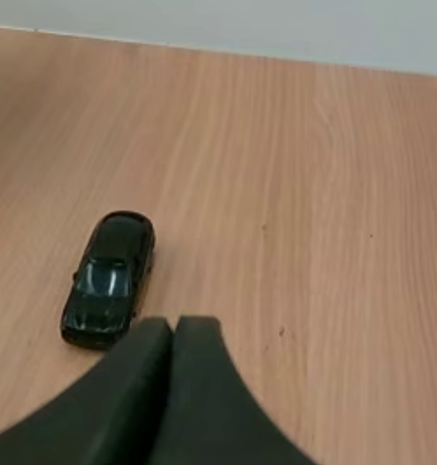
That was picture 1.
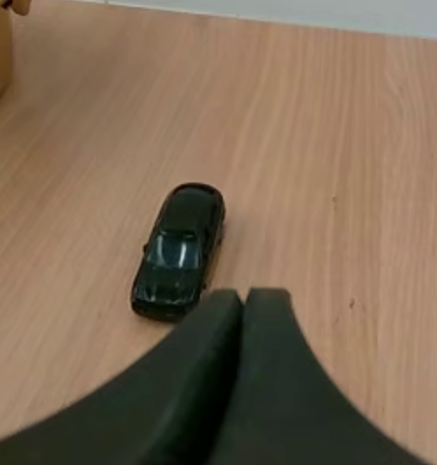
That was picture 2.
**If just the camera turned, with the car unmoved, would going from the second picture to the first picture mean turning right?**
yes

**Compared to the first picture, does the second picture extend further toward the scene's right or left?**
left

